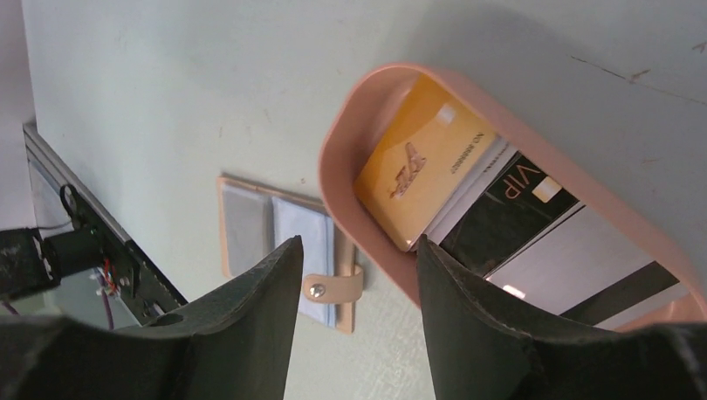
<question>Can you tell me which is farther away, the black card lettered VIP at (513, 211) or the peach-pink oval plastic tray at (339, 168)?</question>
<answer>the peach-pink oval plastic tray</answer>
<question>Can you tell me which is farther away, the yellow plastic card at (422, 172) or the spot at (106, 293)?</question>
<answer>the spot at (106, 293)</answer>
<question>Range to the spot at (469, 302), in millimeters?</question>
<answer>84 mm</answer>
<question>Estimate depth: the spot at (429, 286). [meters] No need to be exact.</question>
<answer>0.12 m</answer>
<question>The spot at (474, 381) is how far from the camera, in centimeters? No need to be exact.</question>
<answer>8 cm</answer>
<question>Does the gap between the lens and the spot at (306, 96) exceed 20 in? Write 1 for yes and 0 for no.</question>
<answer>0</answer>
